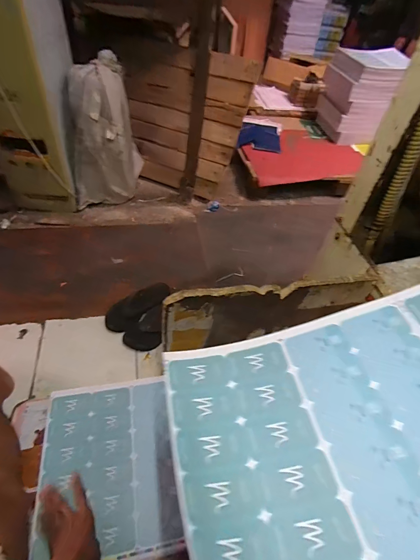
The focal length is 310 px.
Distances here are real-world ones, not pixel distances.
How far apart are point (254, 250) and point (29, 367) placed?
97.3 centimetres

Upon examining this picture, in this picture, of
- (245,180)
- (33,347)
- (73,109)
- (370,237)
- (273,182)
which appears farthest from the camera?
(245,180)

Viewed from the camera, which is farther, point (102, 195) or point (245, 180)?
point (245, 180)

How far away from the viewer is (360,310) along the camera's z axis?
52.3 cm

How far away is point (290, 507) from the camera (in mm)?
369

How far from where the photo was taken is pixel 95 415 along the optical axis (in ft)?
2.56

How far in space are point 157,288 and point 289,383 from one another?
2.409 ft

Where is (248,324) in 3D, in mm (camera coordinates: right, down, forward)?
(97, 113, 785)

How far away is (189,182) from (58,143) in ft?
1.99

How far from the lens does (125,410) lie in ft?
2.60

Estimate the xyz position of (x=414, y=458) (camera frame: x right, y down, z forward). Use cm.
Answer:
(24.7, 21.6, 37.5)

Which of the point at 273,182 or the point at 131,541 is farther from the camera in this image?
the point at 273,182

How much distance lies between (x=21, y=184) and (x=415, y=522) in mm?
1615

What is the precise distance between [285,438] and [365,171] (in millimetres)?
649

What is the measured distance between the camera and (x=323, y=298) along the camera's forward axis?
0.75m

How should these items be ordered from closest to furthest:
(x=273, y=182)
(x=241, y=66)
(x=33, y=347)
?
(x=33, y=347) < (x=241, y=66) < (x=273, y=182)

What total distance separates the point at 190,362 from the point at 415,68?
0.69 m

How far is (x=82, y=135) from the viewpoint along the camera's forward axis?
1318 mm

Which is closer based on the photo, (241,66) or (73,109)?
(73,109)

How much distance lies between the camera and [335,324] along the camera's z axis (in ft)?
1.70

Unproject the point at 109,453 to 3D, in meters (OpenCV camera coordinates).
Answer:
(-0.235, 0.404, 0.725)

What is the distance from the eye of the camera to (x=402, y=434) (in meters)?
0.39

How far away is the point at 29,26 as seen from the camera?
103.6 cm
